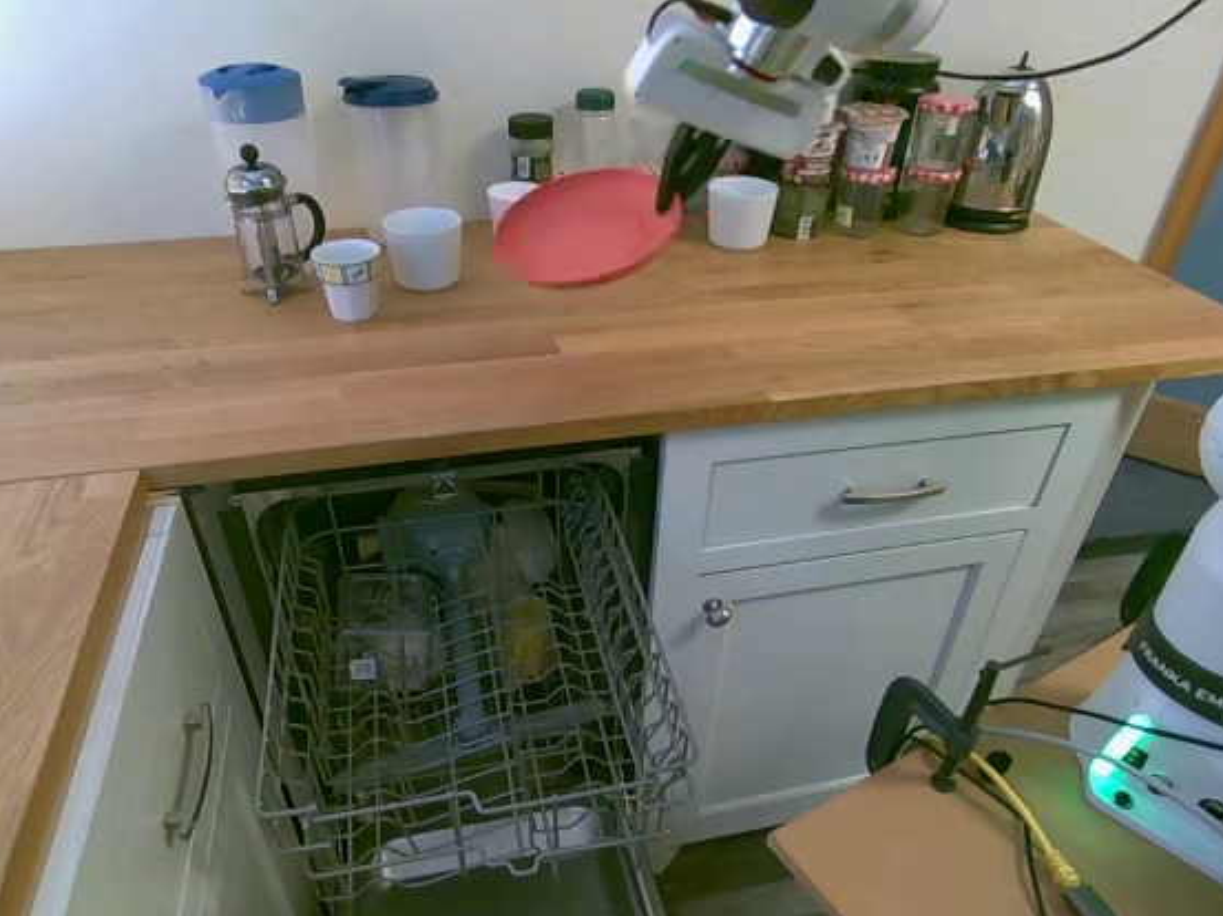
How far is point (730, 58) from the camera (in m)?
0.777
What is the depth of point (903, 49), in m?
0.685
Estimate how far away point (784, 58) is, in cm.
75.9
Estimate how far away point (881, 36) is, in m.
0.666
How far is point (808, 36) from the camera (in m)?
0.667
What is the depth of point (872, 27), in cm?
65.6
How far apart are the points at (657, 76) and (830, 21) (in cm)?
17.8
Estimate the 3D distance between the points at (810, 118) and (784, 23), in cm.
20.9
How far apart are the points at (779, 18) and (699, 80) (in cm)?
16.0
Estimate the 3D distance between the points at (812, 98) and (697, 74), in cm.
11.6
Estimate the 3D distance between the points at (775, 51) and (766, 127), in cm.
8.9
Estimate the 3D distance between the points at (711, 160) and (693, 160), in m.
0.019
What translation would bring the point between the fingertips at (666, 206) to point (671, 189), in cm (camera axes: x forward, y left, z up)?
-2.9, -0.1, 0.7
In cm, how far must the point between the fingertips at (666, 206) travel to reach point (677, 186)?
3.3
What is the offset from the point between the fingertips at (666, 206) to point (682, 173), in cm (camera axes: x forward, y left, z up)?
-4.2, -1.1, 1.8
